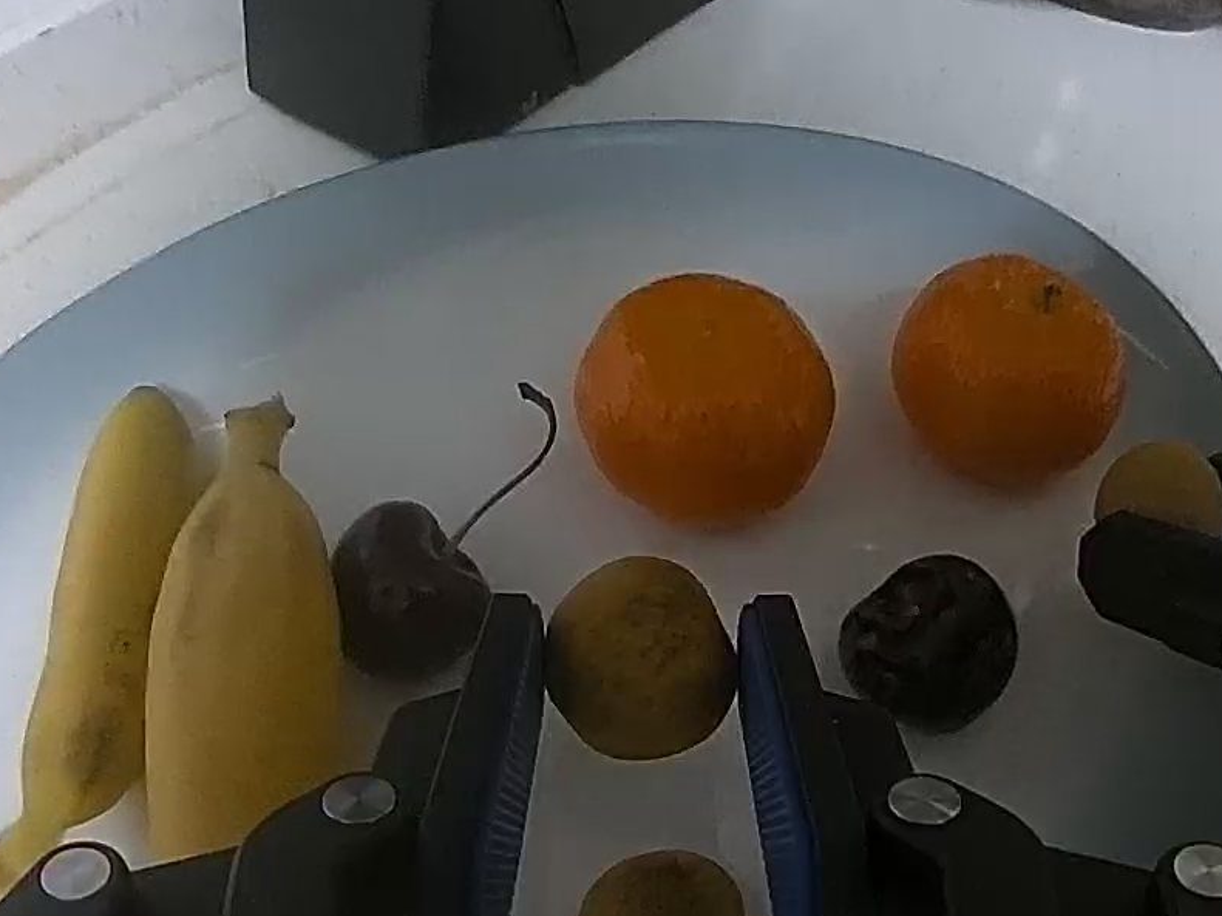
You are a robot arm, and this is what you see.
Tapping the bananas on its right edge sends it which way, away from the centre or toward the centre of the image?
away from the centre
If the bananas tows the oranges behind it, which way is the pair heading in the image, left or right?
left
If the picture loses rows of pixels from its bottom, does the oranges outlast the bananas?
yes
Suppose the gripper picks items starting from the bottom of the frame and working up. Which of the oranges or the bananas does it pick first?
the bananas
